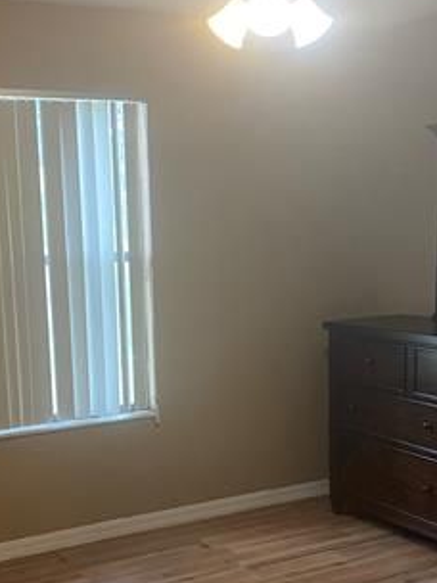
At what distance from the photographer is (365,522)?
4.11 metres

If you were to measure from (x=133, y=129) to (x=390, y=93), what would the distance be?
145 centimetres

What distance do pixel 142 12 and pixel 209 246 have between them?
1.12 metres

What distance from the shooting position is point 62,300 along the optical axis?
12.4ft

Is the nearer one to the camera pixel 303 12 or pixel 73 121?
pixel 303 12

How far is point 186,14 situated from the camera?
400 centimetres

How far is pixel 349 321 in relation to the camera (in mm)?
4211

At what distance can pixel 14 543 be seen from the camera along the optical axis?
3.69 meters

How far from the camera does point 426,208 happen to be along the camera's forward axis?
4.42m

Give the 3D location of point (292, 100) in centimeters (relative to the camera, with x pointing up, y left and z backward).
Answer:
(96, -37, -435)

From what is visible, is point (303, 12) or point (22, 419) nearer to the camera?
point (303, 12)

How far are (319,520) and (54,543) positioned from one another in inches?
52.6

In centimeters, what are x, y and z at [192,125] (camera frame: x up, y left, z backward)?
(79, 13, -407)

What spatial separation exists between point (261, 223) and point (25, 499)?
5.93 ft

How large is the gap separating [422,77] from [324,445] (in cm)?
200

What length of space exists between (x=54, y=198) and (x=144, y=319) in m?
0.73

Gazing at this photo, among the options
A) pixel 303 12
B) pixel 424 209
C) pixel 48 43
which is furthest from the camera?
pixel 424 209

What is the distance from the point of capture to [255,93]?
4.23 metres

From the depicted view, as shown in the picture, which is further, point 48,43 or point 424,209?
point 424,209

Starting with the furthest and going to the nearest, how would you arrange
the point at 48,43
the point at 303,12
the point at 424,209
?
the point at 424,209 → the point at 48,43 → the point at 303,12

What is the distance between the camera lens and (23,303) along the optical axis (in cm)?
369

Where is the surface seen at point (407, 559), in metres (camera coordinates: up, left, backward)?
(-1.19, -0.84, -3.64)

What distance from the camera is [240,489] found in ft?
14.2
